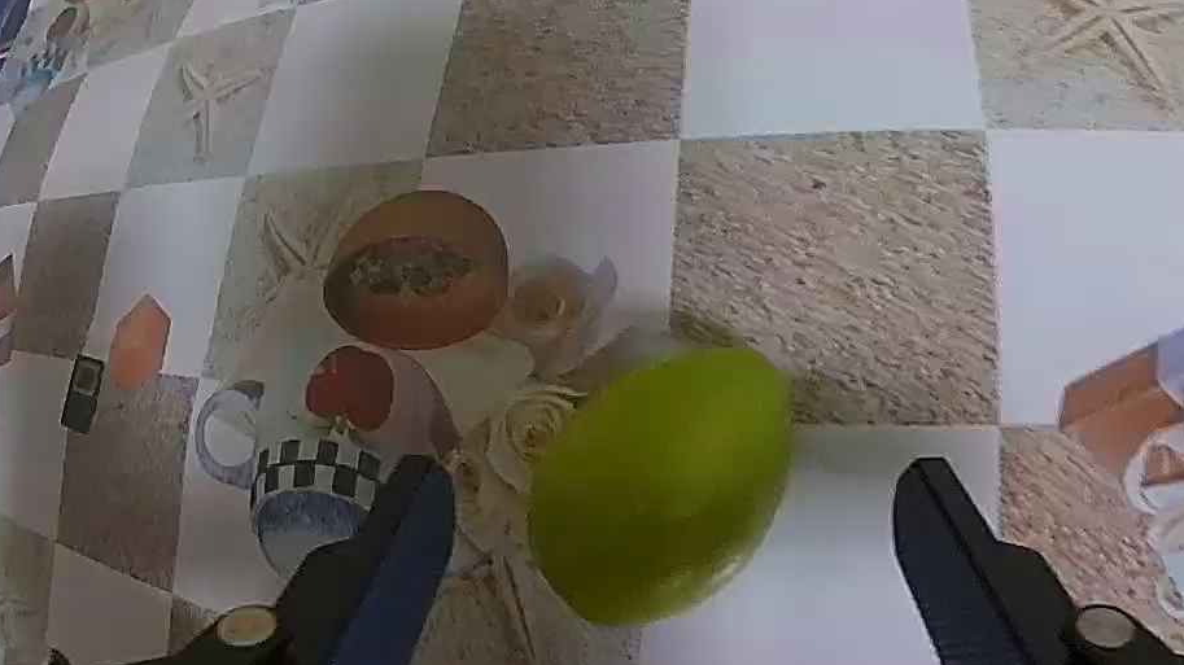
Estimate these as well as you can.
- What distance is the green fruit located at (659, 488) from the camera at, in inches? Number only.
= 4.7
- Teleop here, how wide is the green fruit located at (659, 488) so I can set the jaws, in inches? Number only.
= 1.4
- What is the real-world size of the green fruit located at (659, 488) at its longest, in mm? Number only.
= 53
